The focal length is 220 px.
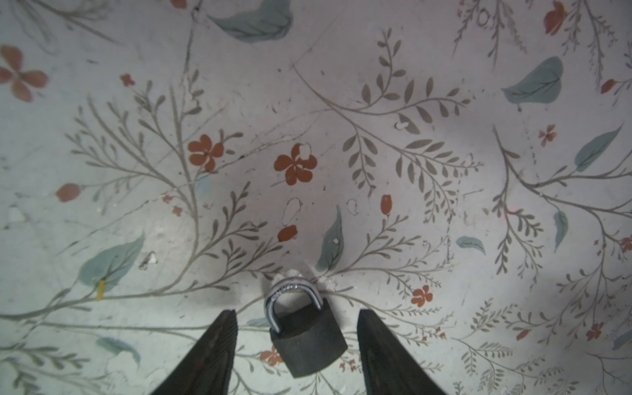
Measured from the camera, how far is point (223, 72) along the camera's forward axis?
7.9 centimetres

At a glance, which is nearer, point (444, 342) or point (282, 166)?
point (282, 166)

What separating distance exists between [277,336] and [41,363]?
0.337ft

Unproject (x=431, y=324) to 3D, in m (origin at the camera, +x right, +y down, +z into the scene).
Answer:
(0.083, 0.075, 0.137)

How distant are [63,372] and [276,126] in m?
0.140

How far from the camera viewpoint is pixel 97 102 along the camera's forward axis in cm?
7.4

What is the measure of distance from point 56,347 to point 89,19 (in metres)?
0.123

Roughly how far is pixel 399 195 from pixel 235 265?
0.083 meters

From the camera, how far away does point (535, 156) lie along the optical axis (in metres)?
0.116

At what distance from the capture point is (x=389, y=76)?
0.090 m

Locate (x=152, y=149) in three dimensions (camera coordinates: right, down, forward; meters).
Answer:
(-0.053, -0.016, 0.081)

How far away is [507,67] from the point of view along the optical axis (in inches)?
3.91

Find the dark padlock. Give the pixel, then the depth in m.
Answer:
(309,338), 0.104 m

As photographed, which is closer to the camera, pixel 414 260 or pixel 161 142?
pixel 161 142

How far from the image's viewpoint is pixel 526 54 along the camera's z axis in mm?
99

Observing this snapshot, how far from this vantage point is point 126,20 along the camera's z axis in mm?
70

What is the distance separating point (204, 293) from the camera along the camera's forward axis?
0.101 meters

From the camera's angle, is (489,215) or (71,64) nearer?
(71,64)
